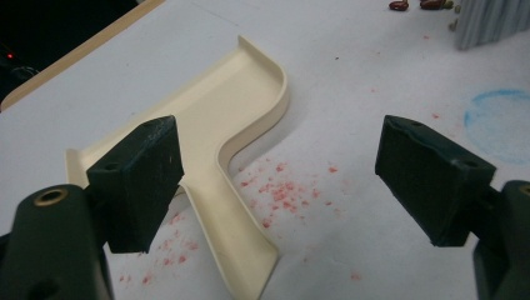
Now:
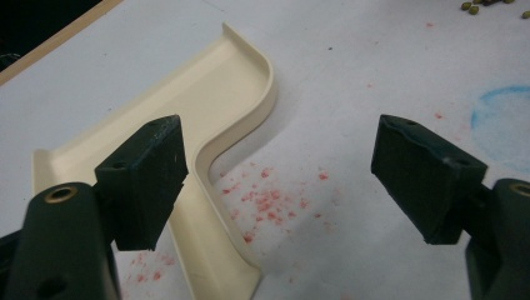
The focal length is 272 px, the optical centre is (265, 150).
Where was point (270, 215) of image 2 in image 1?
[285, 204]
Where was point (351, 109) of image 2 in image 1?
[357, 111]
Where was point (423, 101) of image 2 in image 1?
[421, 104]
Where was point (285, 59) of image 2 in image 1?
[296, 68]
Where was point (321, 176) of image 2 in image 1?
[331, 170]
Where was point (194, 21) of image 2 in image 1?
[210, 35]
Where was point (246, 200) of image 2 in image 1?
[263, 191]
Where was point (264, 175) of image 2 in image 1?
[279, 169]
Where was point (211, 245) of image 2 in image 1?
[232, 231]
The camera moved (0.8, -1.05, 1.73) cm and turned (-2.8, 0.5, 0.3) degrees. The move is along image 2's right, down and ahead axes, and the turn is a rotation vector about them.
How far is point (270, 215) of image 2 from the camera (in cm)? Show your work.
Same point in image 1: (285, 204)
Lens distortion: small
With the camera's turn undone = (285, 204) rotated by (2.8, -0.5, -0.3) degrees = (283, 190)
Disparity in y = 190 - 215 = -25 px
Pixels from centre = 190 - 150 = 40 px
Depth = (focal length × move down - pixels from centre × move ahead) / disparity = (272 × (-1.05) - 40 × 1.73) / (-25) = (-285.6 - 69.2) / (-25) = -354.8 / (-25) = 14.2 cm
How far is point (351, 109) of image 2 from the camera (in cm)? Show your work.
Same point in image 1: (357, 111)
Lens distortion: small
With the camera's turn undone = (357, 111) rotated by (2.8, -0.5, -0.3) degrees = (355, 97)
Disparity in y = 97 - 109 = -12 px
Pixels from centre = 97 - 150 = -53 px
Depth = (focal length × move down - pixels from centre × move ahead) / disparity = (272 × (-1.05) - (-53) × 1.73) / (-12) = (-285.6 - (-91.69)) / (-12) = -193.91 / (-12) = 16.2 cm
